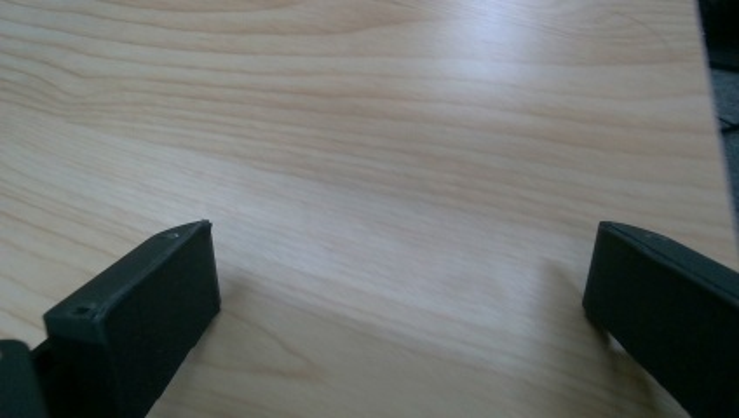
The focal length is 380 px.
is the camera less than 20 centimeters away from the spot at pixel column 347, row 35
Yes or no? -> Yes.
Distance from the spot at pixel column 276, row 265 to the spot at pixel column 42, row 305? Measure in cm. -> 5.9
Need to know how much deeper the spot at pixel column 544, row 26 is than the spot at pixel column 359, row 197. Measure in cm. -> 3.4
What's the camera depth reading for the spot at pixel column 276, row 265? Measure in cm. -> 10.0
